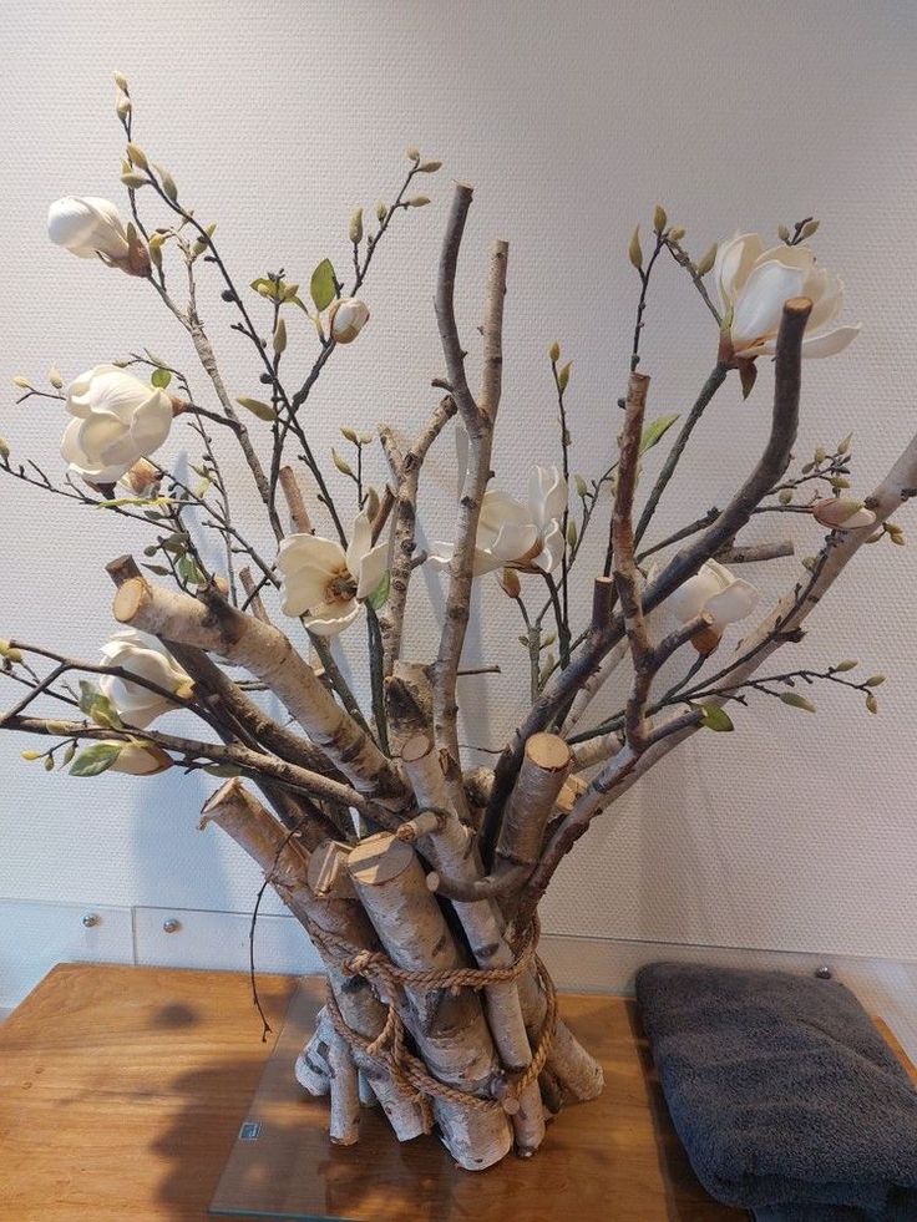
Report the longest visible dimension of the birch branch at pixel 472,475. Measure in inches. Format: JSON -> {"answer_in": 19.9}
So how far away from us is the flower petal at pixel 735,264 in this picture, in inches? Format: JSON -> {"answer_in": 30.5}
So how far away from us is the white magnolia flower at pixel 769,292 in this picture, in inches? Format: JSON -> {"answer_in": 29.1}
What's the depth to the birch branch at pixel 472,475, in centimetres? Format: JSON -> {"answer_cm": 88.6}
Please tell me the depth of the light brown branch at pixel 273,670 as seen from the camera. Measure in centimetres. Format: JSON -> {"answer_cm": 79.1}
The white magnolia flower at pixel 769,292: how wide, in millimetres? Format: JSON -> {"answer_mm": 111}
